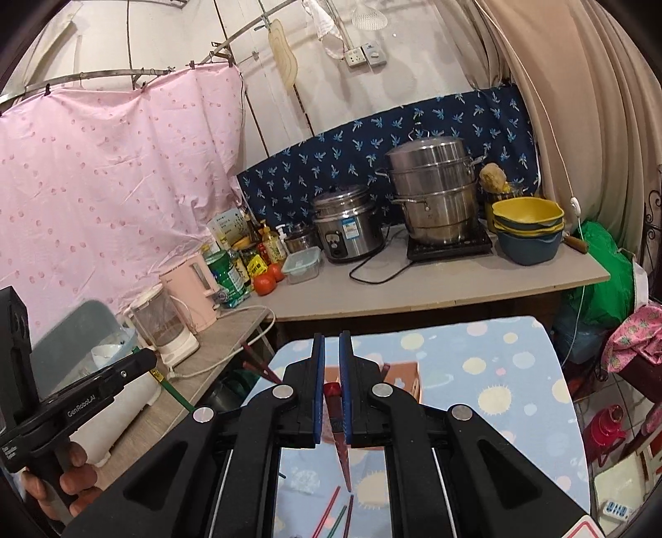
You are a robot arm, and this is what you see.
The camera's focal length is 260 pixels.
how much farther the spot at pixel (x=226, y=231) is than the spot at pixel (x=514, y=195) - 498 mm
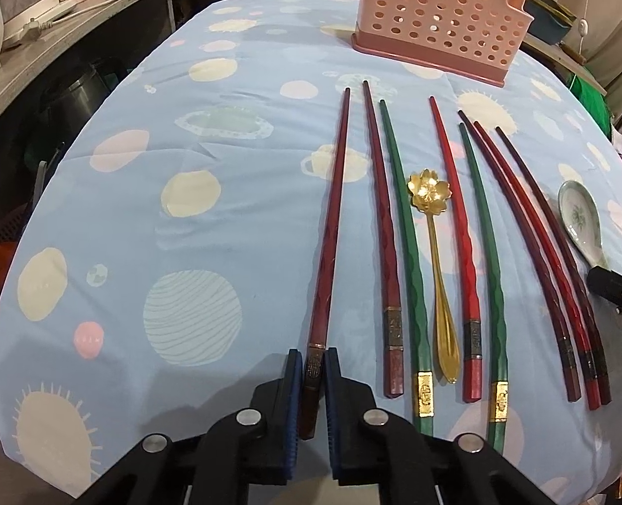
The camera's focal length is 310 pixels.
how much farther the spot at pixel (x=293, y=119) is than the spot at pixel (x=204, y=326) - 73 mm
